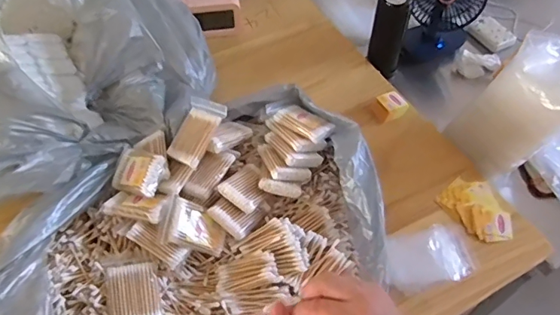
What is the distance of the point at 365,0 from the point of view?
1192 millimetres

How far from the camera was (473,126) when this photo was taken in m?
0.794

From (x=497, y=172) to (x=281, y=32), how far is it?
0.507 meters

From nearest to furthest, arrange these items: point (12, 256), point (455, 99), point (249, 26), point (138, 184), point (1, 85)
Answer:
1. point (12, 256)
2. point (138, 184)
3. point (1, 85)
4. point (249, 26)
5. point (455, 99)

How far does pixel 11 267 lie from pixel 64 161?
131 millimetres

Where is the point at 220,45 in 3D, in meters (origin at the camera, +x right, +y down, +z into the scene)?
(-0.125, -0.237, 1.006)

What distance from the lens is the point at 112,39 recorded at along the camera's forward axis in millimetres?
721

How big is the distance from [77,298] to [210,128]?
0.261 meters

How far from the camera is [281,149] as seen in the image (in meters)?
0.649

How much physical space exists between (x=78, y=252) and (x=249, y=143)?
0.267 metres

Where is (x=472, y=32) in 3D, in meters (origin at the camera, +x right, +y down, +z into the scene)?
(0.438, -0.284, 1.081)

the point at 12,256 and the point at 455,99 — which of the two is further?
the point at 455,99

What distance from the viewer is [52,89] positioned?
2.366 ft

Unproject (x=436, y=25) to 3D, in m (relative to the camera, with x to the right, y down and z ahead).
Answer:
(0.331, -0.277, 1.001)

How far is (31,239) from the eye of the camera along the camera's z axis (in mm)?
547

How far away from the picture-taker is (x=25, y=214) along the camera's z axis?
0.589 meters

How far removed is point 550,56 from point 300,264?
473 mm

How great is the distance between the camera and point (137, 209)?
1.939 ft

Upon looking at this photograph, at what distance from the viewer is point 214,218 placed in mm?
603

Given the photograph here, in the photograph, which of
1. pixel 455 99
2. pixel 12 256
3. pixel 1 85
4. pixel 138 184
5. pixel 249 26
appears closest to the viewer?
pixel 12 256

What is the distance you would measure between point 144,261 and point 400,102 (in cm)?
50.8

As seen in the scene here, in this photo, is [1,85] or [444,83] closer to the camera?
[1,85]

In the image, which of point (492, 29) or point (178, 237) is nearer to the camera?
point (178, 237)
